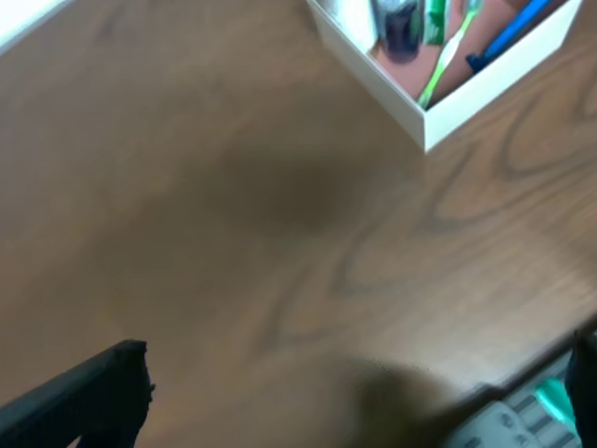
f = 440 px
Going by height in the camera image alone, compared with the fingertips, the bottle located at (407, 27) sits higher.
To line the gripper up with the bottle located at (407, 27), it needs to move 2 inches right.
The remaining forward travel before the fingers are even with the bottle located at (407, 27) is 16 inches.
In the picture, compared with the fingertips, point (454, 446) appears lower.
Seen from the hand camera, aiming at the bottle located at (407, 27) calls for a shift up.
